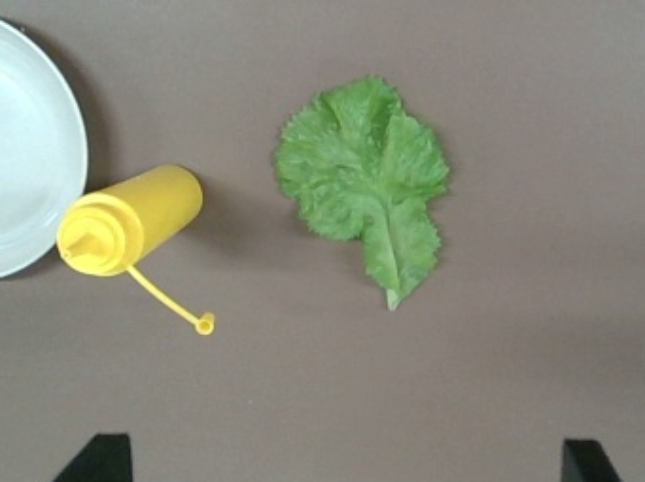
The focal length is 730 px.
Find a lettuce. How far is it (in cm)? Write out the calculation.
Pixel: (366, 182)
Edges: (305, 107), (438, 254)
Apparent size = √((438 − 305)² + (254 − 107)²) = 198 px
Real size ≈ 14.5 cm
Depth = focal length × real size / apparent size = 730 × 14.5 / 198 = 53.5 cm
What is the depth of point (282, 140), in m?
0.539
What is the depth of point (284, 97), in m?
0.535
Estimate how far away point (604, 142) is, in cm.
54.2
